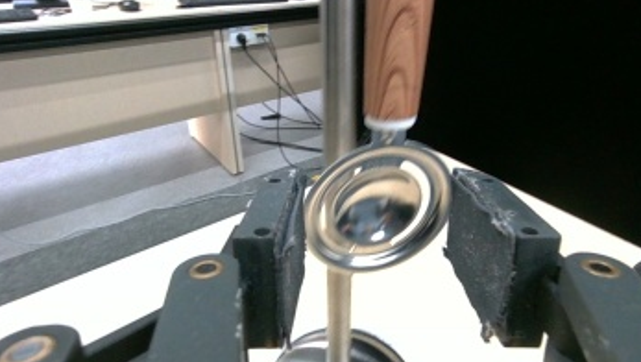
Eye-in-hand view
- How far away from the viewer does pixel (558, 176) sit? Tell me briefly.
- In this image, the depth of pixel (558, 176) is roughly 97.9 cm.
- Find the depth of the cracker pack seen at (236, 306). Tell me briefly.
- I don't see the cracker pack anywhere in the frame.
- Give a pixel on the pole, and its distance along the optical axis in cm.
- (340, 89), 19.8 cm
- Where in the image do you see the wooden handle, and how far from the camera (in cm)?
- (399, 34), 12.4 cm
